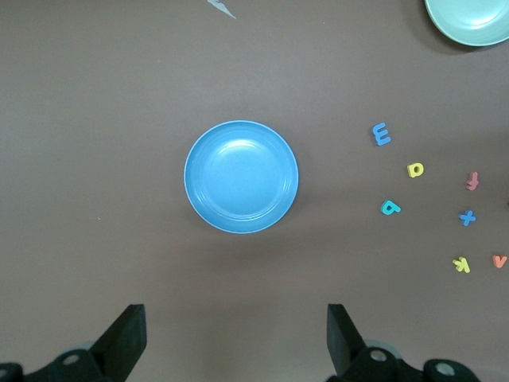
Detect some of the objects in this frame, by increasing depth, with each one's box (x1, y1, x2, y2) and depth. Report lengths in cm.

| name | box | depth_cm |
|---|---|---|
| blue letter E | [372, 123, 391, 146] | 54.7 |
| blue plate | [185, 120, 298, 234] | 55.3 |
| yellow letter | [407, 163, 424, 177] | 55.9 |
| blue plus sign | [459, 210, 476, 227] | 57.4 |

